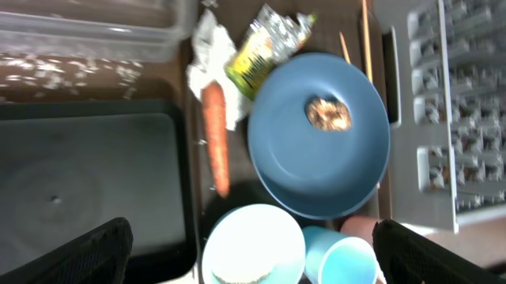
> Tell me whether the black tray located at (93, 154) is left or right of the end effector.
left
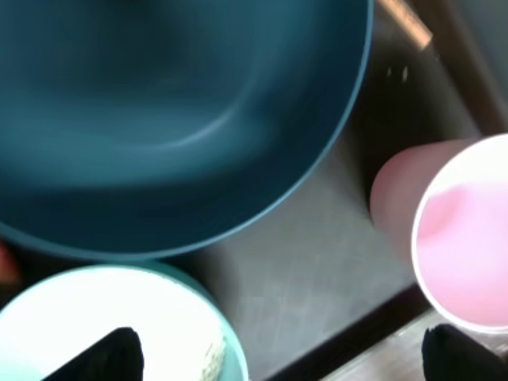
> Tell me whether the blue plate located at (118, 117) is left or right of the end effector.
left
